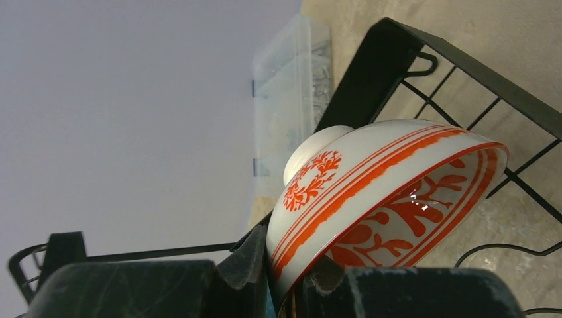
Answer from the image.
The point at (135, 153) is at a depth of 41.9 cm.
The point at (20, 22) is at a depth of 30.2 cm.
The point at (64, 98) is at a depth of 35.1 cm.
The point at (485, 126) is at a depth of 17.5 cm.
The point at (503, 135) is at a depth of 16.6 cm.
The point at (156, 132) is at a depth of 41.5 cm.
